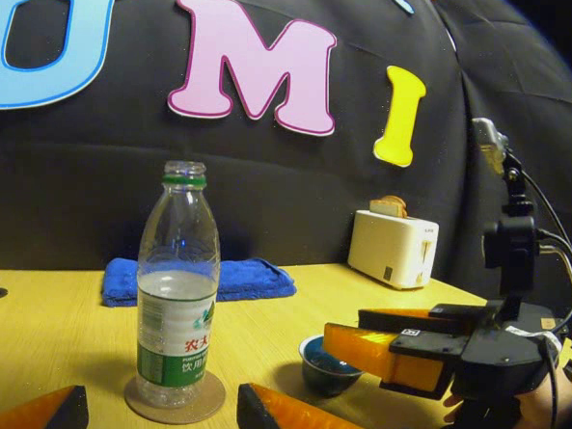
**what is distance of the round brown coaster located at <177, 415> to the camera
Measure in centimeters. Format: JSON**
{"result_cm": 20}

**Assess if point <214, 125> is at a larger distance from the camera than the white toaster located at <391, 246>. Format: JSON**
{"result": false}

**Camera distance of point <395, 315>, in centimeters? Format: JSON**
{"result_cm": 26}

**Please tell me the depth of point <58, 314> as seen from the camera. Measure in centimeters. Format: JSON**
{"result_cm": 31}

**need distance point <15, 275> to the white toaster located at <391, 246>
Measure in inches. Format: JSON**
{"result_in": 31}

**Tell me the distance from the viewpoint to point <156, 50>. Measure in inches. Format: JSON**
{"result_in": 17}

